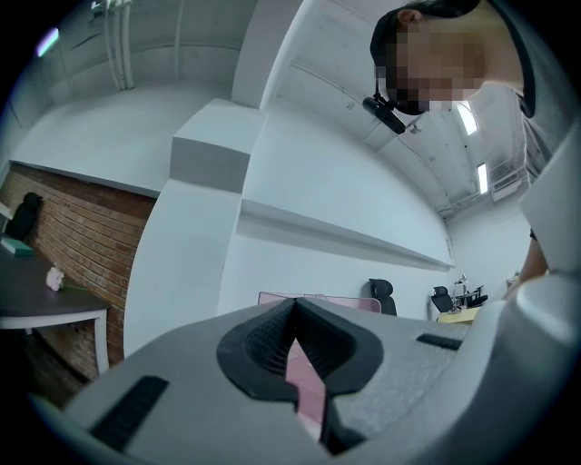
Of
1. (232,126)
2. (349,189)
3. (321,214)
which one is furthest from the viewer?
(349,189)

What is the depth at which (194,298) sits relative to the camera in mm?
443

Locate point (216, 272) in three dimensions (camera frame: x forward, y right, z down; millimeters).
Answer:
(511, -311, 173)

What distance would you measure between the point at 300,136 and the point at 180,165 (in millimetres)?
1042

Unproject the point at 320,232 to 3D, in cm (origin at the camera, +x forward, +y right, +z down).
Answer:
(102.3, 21.2, 2.1)

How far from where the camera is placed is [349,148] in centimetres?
148.7

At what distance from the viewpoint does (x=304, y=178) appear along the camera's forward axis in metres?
0.947

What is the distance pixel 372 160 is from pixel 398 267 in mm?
1477

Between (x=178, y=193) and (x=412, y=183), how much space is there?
3680 millimetres

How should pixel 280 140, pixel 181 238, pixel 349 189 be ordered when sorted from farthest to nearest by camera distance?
pixel 349 189
pixel 280 140
pixel 181 238

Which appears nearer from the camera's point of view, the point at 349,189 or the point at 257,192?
the point at 257,192

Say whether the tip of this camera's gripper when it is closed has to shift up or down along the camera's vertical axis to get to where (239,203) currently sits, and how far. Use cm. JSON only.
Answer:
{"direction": "up", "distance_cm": 18.7}

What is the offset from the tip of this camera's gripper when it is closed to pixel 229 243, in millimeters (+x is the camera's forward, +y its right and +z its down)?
(461, -285, 7)

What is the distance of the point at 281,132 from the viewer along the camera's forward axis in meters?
1.066

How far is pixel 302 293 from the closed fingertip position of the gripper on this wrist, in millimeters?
774

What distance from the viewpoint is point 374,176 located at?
1.477 metres

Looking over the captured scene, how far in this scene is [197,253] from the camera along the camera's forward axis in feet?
1.652

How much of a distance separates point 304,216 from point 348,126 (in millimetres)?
1776

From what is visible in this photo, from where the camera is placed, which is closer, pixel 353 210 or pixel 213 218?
pixel 213 218

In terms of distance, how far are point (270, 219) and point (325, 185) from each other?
49.8cm

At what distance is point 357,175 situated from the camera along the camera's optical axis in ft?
4.233

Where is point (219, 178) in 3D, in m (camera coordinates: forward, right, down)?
(0.612, -0.362, -0.258)

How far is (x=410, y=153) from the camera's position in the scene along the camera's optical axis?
172.4 cm

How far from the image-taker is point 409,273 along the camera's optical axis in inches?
55.36

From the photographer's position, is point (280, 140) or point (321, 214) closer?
point (321, 214)

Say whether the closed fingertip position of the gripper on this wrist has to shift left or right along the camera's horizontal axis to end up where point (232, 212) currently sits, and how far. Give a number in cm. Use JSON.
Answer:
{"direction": "left", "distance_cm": 29.3}

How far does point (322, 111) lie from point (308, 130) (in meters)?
0.652
